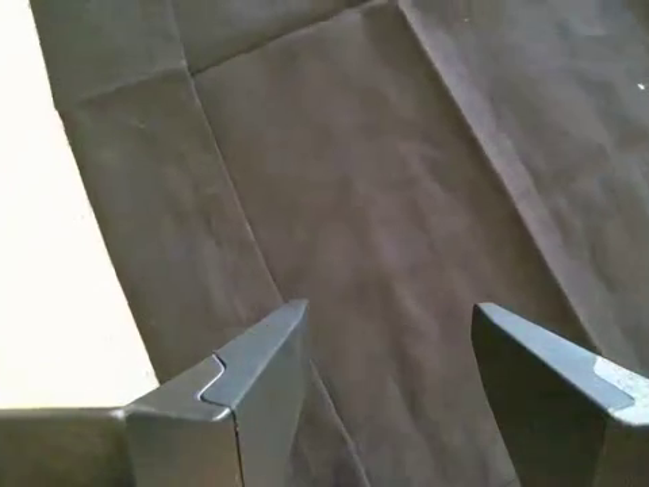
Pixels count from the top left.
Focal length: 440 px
> How far off is pixel 327,467 from whoever took this picture?
Options: 85 mm | 363 mm | 176 mm | 748 mm
176 mm
> How far apart are pixel 431,39 and pixel 310,277 in real space, point to point?
Options: 34 mm | 244 mm | 66 mm | 127 mm
127 mm
> Depth estimate for pixel 321,110, please.
Options: 203 mm | 108 mm
203 mm
> Give the depth of pixel 133,375 relative to the camera.
Options: 1954 mm | 892 mm | 186 mm | 407 mm
186 mm
